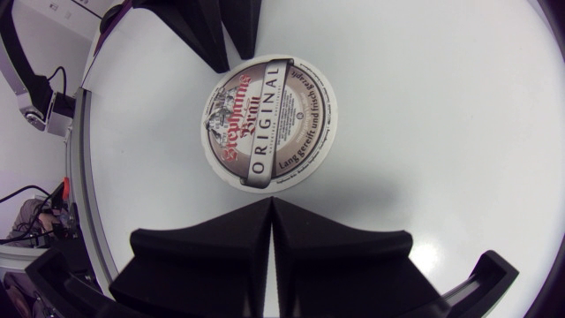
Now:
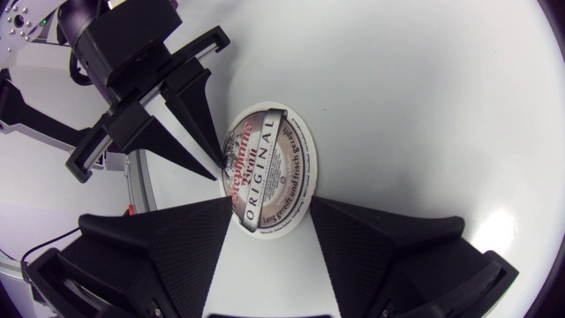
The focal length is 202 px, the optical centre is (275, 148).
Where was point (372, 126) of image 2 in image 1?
[358, 150]
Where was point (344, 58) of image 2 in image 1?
[344, 83]
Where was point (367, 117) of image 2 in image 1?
[355, 141]
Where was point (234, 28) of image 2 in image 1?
hidden
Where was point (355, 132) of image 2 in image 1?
[341, 151]
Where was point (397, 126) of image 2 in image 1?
[380, 155]
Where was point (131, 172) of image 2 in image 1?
[72, 140]
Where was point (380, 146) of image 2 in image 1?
[362, 168]
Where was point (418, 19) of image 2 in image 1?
[416, 70]
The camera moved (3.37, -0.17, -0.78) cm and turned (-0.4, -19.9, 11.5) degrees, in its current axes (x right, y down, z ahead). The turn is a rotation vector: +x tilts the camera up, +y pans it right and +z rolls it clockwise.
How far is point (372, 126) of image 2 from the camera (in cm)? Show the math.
Match in image 1: (358, 150)
Lens distortion: too large to triangulate
Estimated depth ≈ 10.0 cm
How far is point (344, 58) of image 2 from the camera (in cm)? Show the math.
Match in image 1: (344, 83)
Lens distortion: too large to triangulate
Estimated depth ≈ 11.2 cm
